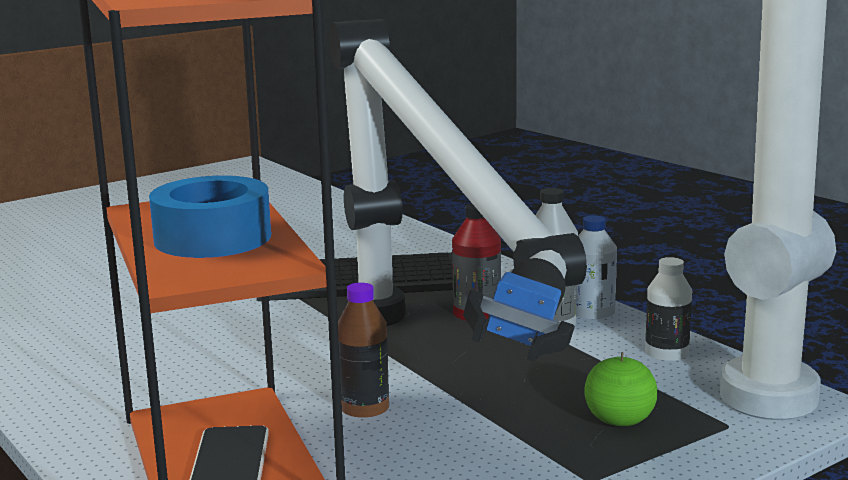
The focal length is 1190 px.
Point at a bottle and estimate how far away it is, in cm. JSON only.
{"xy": [363, 354], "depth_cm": 133.6}
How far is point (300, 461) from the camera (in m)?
1.24
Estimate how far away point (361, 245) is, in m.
1.59
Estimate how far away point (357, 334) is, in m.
1.33
